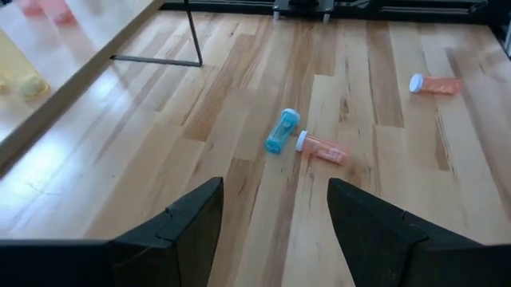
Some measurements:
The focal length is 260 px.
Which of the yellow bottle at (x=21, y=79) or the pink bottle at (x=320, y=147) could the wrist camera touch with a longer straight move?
the pink bottle
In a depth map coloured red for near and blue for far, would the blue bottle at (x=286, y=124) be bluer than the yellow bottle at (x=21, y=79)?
yes
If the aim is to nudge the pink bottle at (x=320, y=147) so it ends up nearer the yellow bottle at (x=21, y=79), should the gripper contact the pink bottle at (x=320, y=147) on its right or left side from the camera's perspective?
right
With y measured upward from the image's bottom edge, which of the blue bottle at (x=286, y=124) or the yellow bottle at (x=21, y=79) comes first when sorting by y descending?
the yellow bottle
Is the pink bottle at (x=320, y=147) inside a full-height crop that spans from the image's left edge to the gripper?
no
